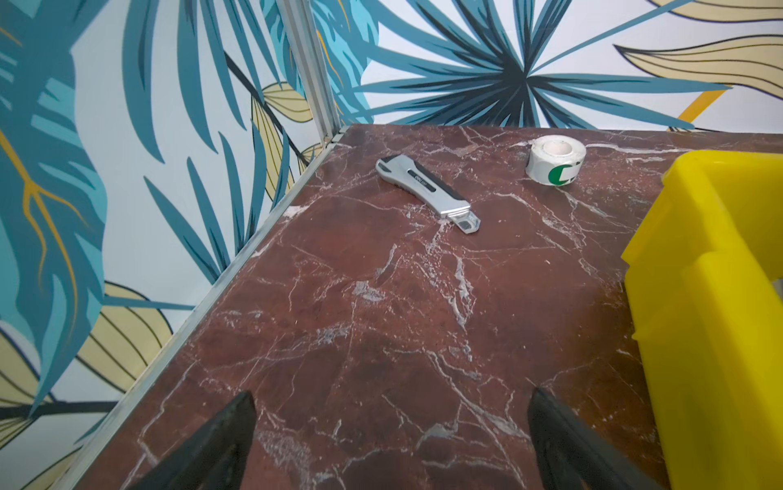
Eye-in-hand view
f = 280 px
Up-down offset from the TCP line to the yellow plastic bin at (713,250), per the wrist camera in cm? 3.1 up
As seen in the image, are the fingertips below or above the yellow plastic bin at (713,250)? below
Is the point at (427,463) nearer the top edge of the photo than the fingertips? no
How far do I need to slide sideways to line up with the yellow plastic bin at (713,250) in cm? 14.4 to the right
